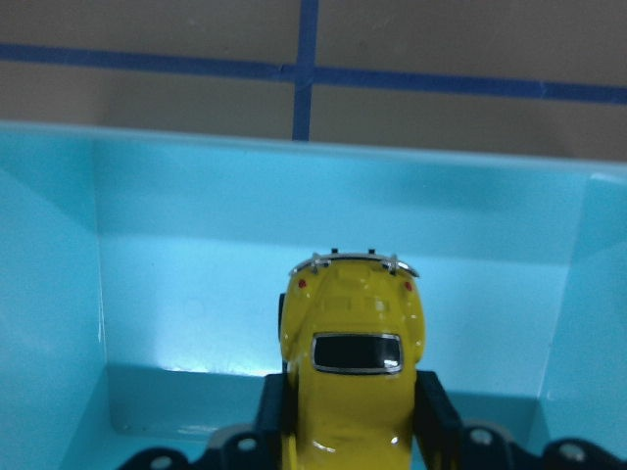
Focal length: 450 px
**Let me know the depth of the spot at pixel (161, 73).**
26.9 centimetres

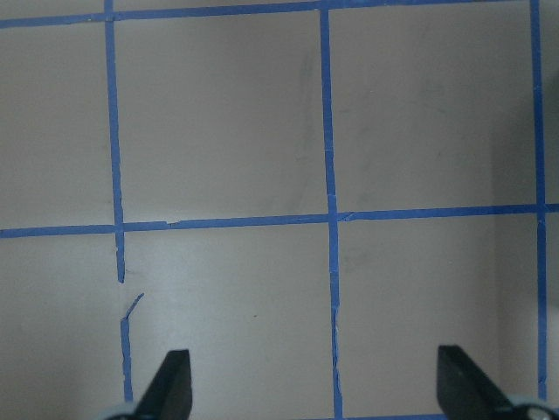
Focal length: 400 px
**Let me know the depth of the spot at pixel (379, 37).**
45.8 centimetres

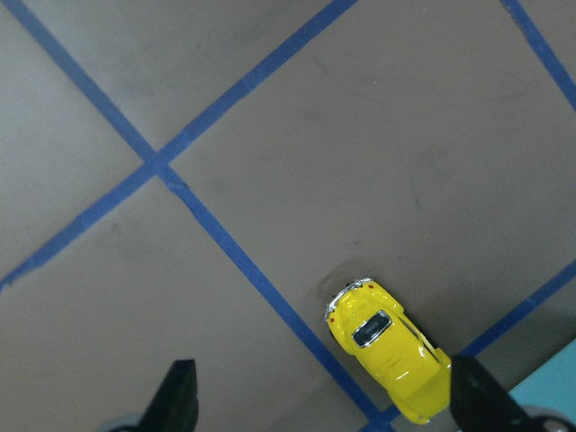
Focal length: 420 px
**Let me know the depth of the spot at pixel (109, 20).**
25.6 centimetres

